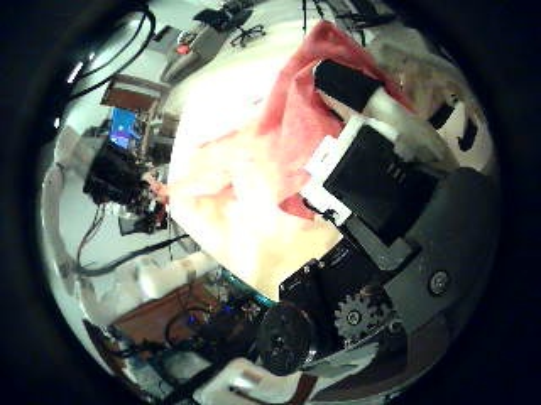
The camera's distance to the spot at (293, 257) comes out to 30 cm.
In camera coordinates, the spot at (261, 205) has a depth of 33 cm.
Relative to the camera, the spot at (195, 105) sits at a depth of 47 cm.
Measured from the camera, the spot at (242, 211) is 36 cm away.
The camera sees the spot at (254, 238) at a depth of 35 cm.
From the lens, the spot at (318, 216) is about 27 cm away.
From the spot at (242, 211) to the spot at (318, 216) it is 21 cm.
